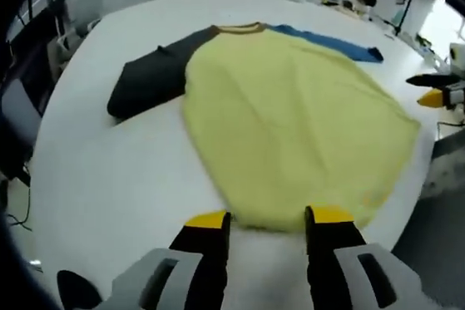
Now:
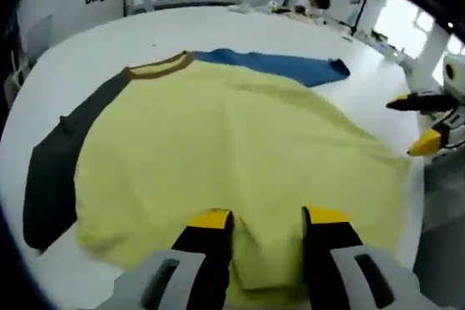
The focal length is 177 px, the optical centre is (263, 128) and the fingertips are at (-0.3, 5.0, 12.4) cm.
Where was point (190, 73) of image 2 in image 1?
[264, 36]
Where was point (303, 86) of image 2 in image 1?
[347, 57]
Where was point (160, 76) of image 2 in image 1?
[242, 34]
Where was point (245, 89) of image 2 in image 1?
[306, 51]
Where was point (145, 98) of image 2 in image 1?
[232, 45]
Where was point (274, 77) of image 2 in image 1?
[324, 48]
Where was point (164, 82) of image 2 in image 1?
[245, 38]
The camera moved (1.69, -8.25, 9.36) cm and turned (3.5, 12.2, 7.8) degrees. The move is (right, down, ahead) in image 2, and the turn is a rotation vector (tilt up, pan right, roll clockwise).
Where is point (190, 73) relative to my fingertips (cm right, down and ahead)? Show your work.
Same point in image 1: (264, 36)
Lens distortion: too large to triangulate
Depth ≈ 24.6 cm
Right of the camera ≈ -11.2 cm
Down from the camera ≈ -8.4 cm
Offset = (right, down, depth) - fingertips = (-11.2, -8.4, 24.6) - (-0.3, 5.0, 12.4) = (-10.9, -13.4, 12.2) cm
Between the fingers? no
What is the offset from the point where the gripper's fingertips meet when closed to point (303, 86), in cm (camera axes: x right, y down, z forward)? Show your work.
Same point in image 1: (347, 57)
Lens distortion: too large to triangulate
Depth ≈ 27.4 cm
Right of the camera ≈ 6.3 cm
Down from the camera ≈ -6.8 cm
Offset = (right, down, depth) - fingertips = (6.3, -6.8, 27.4) - (-0.3, 5.0, 12.4) = (6.6, -11.8, 15.0) cm
Between the fingers? no
